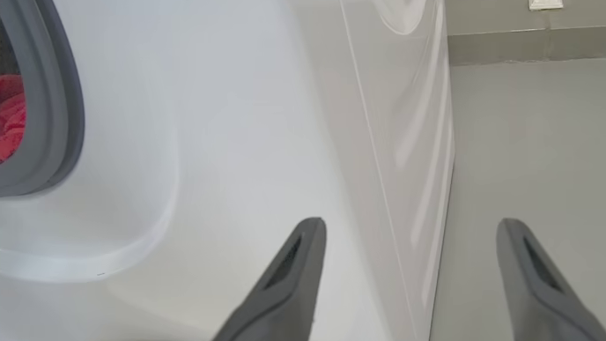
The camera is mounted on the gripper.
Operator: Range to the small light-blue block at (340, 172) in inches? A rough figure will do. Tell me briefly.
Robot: No small light-blue block in view, so I can't say.
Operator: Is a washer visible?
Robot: yes
